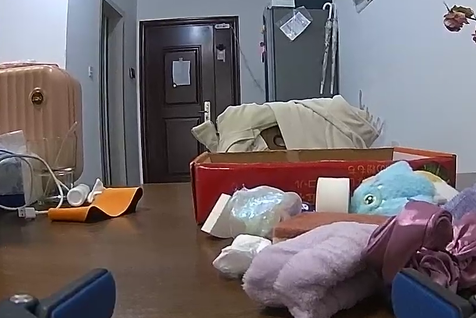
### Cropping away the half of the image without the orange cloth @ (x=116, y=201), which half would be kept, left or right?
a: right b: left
b

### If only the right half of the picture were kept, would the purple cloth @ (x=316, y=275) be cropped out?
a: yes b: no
b

